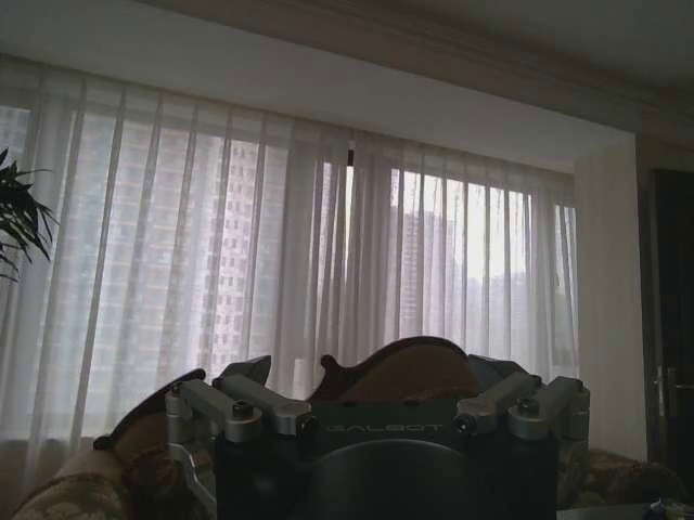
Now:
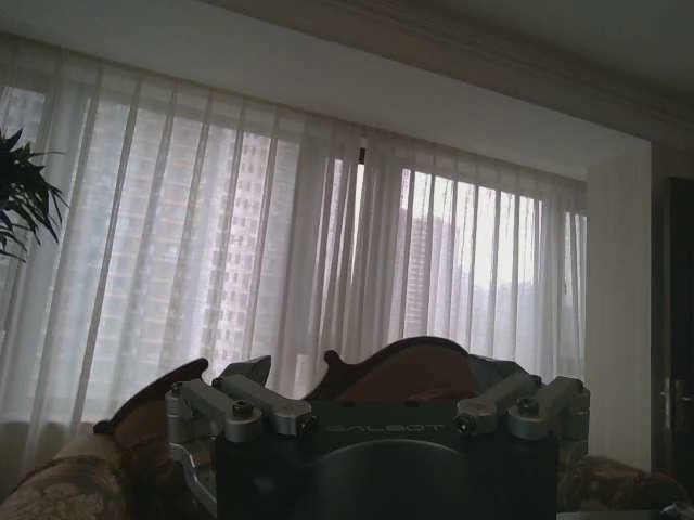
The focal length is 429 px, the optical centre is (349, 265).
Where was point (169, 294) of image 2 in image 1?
[165, 300]
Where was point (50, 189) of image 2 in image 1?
[38, 207]
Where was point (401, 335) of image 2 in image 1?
[397, 335]
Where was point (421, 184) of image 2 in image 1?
[410, 184]
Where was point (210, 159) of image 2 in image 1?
[200, 165]
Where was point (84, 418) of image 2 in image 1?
[83, 433]
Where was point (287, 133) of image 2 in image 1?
[275, 138]
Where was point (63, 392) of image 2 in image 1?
[62, 407]
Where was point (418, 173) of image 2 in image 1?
[407, 173]
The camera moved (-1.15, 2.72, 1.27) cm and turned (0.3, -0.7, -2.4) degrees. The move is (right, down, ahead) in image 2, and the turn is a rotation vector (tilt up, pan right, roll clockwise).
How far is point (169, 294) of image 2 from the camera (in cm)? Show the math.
Match in image 1: (165, 300)
Lens distortion: small
With the camera's turn undone = (165, 300) rotated by (-0.3, 0.7, 2.4) degrees = (170, 294)
Parallax in x = 170 − 169 = 1 px, too small to triangulate
Depth ≈ 223.3 cm
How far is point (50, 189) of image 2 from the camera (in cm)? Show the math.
Match in image 1: (38, 207)
Lens distortion: small
With the camera's turn undone = (38, 207) rotated by (-0.3, 0.7, 2.4) degrees = (49, 197)
Parallax in y = 197 − 189 = 8 px, too small to triangulate
Depth ≈ 159.3 cm
